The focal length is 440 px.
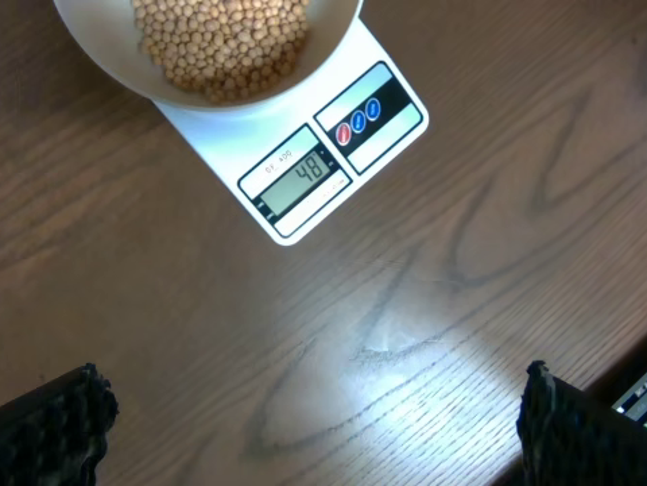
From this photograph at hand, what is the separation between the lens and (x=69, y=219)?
0.318 meters

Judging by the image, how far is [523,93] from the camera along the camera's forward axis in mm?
356

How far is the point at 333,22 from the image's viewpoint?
0.257m

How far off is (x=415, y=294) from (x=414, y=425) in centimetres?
10.7

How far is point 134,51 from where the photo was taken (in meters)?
0.272

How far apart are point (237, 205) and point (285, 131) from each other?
6.6 centimetres

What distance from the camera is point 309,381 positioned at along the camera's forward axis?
34.4 centimetres

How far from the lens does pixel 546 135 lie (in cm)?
35.9

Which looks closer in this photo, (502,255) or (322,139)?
(322,139)

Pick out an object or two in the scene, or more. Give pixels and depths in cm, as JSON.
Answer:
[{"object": "scale", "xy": [387, 132], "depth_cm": 32.8}]

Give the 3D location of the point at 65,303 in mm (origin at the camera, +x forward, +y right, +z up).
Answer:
(319, -190, -44)

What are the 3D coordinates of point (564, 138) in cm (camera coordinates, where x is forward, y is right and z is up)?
(36.1, 19.9, 8.6)

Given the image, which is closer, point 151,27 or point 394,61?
point 151,27

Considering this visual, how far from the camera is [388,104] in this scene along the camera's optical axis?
326 millimetres

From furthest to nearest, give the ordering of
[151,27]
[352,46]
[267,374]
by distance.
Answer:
[267,374] > [352,46] > [151,27]

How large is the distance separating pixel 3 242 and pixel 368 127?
10.98 inches

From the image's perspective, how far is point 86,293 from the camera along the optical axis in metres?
0.321

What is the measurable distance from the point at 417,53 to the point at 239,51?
145mm
